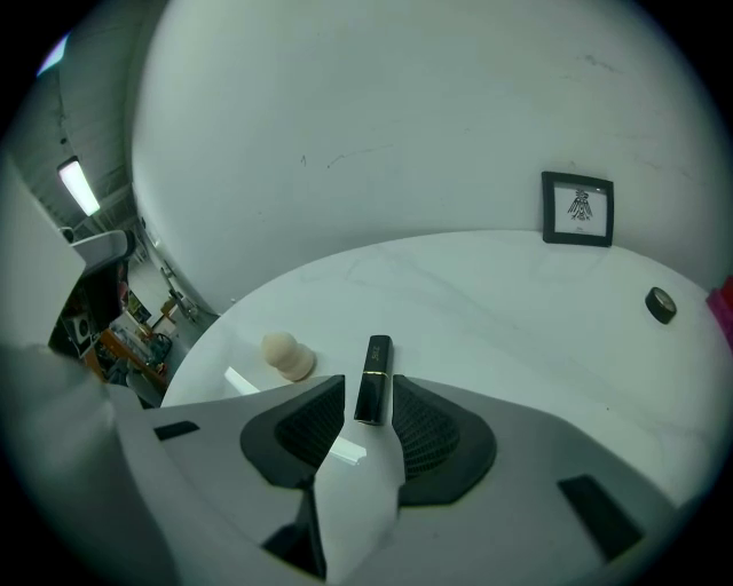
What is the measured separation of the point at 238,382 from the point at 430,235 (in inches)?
15.77

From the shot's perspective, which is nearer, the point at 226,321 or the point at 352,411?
the point at 352,411

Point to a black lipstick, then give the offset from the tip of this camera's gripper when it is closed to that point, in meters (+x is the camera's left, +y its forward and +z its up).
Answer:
(372,375), offset (-0.013, 0.025, -0.013)

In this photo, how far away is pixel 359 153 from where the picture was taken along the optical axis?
0.903 ft

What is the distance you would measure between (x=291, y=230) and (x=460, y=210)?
1.433 ft

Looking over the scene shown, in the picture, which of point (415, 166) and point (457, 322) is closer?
point (457, 322)

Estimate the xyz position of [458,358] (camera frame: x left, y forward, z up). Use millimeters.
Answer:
(-82, 136, -57)

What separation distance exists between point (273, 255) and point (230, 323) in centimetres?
34.3

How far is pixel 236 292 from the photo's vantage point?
99.3cm

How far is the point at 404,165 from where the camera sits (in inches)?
10.32

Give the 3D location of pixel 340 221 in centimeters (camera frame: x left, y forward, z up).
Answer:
(5.9, 39.0, 17.1)

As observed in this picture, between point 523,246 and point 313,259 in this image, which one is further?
point 313,259

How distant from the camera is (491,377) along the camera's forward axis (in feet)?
0.373

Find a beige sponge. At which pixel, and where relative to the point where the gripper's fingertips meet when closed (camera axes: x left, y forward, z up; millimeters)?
(286, 356), offset (66, 40, -5)

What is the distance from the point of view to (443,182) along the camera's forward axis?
257mm

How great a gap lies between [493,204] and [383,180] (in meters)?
0.205

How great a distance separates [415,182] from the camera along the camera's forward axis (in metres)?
0.276

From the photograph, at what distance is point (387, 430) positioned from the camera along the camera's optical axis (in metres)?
0.111

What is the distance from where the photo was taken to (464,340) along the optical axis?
0.480 feet
